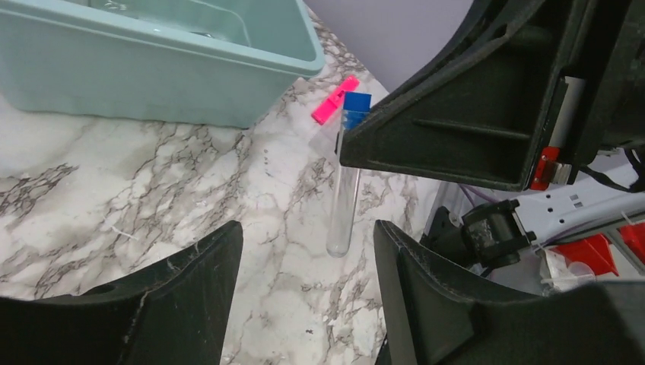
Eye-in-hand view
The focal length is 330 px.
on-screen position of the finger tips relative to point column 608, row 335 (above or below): above
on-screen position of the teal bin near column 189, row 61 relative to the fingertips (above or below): above
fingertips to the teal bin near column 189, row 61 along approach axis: 18 centimeters
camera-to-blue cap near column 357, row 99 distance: 15 centimeters
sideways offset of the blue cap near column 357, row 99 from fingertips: 2 centimeters right
